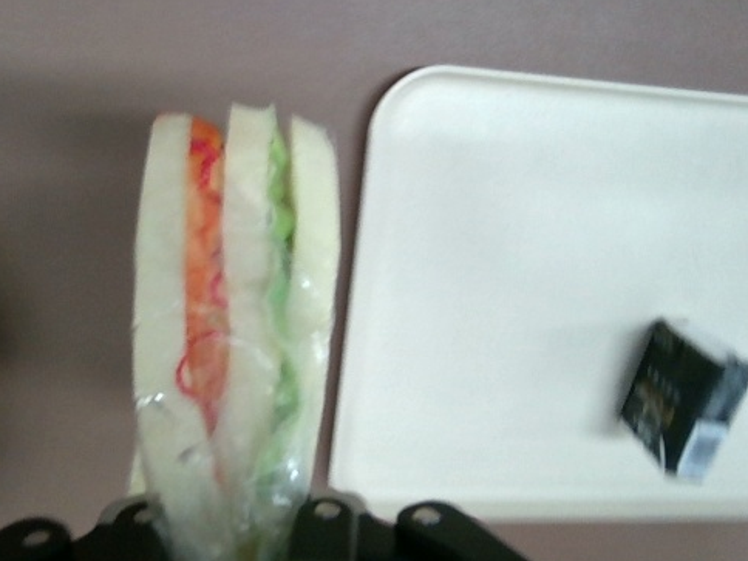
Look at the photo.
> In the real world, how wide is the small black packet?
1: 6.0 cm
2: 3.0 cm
1
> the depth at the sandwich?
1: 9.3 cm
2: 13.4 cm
2
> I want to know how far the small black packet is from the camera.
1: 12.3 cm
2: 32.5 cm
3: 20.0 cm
2
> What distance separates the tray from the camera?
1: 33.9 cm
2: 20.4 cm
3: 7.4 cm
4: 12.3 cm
1
